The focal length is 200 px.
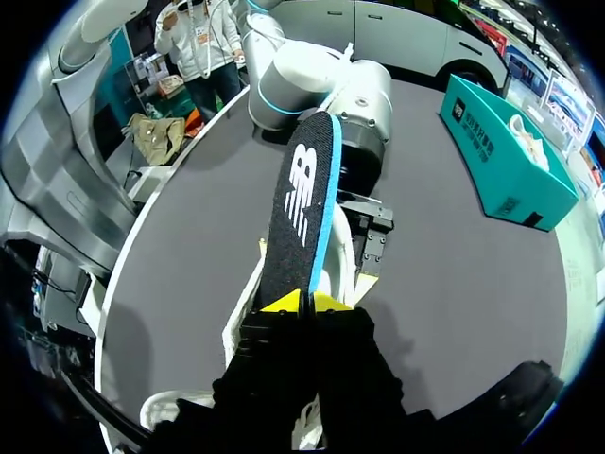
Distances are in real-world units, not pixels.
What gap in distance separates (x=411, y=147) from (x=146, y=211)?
0.548 m

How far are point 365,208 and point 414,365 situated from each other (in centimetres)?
19.0

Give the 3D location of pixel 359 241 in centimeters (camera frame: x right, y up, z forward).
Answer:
(6.2, -2.8, 22.8)

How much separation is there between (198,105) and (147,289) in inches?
48.84

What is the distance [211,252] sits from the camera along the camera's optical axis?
0.827 ft

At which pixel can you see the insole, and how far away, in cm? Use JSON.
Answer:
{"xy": [302, 199], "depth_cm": 12.0}

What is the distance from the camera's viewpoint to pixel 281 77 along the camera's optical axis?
0.754 feet

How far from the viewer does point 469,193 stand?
274 millimetres

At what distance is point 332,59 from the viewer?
24.2 centimetres

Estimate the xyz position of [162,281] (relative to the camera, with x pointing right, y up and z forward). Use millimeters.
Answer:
(-214, -94, 229)

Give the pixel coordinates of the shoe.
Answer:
(233,327)

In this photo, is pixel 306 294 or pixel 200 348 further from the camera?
pixel 200 348

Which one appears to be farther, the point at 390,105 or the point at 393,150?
the point at 393,150

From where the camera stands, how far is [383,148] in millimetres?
165

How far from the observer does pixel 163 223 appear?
288 millimetres

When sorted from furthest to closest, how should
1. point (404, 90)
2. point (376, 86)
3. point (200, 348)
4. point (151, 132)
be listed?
point (151, 132), point (404, 90), point (376, 86), point (200, 348)

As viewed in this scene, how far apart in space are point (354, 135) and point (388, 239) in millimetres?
148

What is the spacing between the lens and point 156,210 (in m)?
0.307

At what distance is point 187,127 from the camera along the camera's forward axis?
1.864 meters
